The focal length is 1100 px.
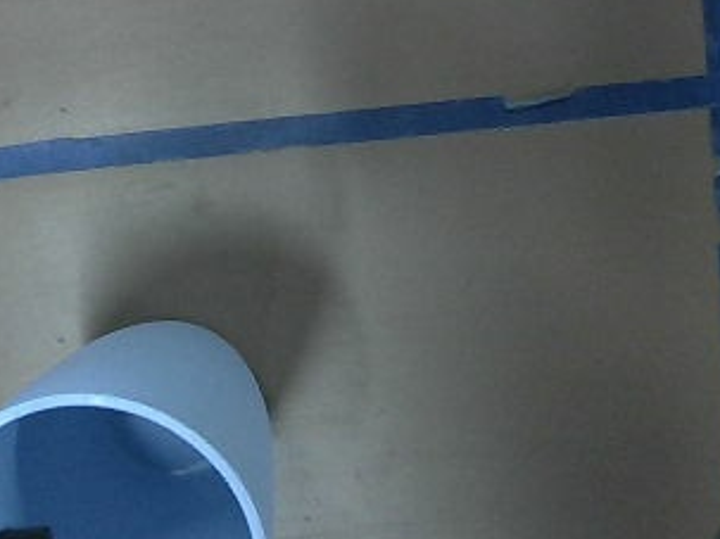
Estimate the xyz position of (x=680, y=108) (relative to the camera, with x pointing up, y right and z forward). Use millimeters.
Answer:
(47, 94, 325)

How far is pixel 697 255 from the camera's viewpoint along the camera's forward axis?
33.5 cm

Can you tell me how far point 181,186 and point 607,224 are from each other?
128 millimetres

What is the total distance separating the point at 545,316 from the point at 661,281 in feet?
0.118

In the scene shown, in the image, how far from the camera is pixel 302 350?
342 millimetres

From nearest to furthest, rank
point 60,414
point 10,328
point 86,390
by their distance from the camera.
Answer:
point 86,390 → point 60,414 → point 10,328

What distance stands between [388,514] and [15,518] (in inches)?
4.65

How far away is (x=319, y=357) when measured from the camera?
343 mm

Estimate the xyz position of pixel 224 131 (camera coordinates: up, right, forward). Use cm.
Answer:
(4.1, -4.1, 32.6)

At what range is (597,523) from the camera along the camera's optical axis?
354mm

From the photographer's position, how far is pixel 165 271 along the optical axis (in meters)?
0.337

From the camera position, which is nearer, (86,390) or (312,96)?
(86,390)

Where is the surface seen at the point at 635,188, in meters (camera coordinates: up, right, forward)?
(0.024, 0.081, 0.331)

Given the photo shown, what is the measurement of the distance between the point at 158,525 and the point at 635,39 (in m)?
0.200

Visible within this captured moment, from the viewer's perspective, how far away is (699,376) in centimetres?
34.3

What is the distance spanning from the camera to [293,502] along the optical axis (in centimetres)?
35.4

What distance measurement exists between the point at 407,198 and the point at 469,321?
4.2 centimetres

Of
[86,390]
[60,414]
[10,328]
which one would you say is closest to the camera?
[86,390]

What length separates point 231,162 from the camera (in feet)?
1.079

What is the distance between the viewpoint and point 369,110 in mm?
326

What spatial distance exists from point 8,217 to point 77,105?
41 mm

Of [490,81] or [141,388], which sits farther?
[490,81]
